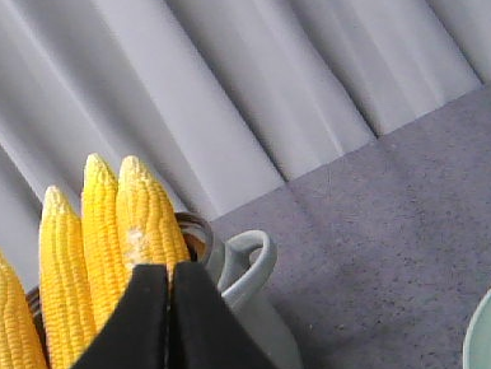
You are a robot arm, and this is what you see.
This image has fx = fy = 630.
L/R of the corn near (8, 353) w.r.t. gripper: left
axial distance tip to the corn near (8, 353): 27 centimeters
